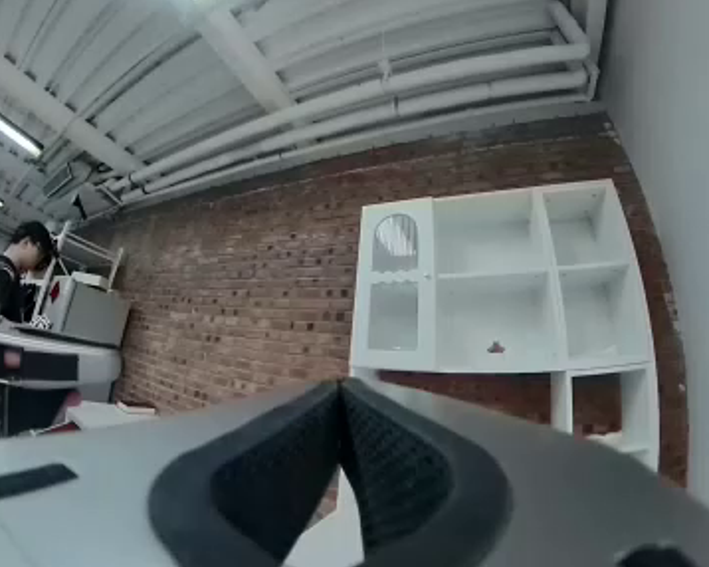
Q: Tell me how far into the scene pixel x=204, y=183 sits, measured from the camera. Use meters. No need to be exact. Return JSON.
A: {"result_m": 2.4}
Q: Which of pixel x=537, y=351 and pixel x=436, y=112 is at the greater distance from the camera? Return JSON.
A: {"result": "pixel x=436, y=112"}
Q: In terms of distance from the camera, by what margin does pixel x=111, y=312 exceed pixel x=422, y=232? Use meters. No need to be exact. Return JSON.
A: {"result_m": 0.9}
Q: In this image, is pixel x=488, y=203 over 2.3 metres away from the camera? Return JSON.
A: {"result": false}
Q: How far off is pixel x=163, y=340 from whoever took this picture? Use meters. No need to be exact. Return JSON.
A: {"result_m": 2.0}
